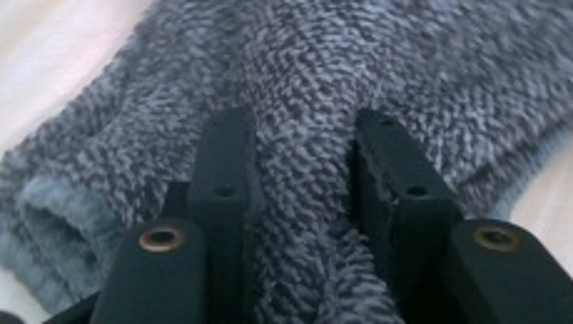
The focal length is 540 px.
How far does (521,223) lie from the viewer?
0.145 m

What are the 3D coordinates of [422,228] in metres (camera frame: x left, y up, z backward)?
(-0.018, -0.009, -0.073)

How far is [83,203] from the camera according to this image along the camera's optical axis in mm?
85

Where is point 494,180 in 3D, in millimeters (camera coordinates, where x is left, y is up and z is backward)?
(-37, -3, -101)

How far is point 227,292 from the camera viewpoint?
0.245ft

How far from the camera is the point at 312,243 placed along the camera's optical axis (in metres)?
0.083

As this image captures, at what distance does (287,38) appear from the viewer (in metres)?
0.090

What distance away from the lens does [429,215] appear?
7.3cm

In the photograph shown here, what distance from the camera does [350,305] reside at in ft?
0.260

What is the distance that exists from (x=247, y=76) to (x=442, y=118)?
0.115ft

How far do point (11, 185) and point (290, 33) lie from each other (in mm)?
55

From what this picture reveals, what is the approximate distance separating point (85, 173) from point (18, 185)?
1.3cm

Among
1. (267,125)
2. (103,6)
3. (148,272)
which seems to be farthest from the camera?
(103,6)

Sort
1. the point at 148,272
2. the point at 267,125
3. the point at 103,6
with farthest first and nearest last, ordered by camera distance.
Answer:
the point at 103,6, the point at 267,125, the point at 148,272

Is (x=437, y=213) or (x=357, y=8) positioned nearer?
(x=437, y=213)

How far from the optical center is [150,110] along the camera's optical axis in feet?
0.305

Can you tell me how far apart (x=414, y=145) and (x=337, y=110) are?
0.013 metres

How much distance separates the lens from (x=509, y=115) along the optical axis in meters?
0.099

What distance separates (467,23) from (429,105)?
1.7cm

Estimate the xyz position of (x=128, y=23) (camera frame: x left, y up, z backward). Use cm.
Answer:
(3.9, 3.4, -12.8)

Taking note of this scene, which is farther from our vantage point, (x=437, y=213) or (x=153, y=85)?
(x=153, y=85)

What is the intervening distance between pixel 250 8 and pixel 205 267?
4.9 centimetres
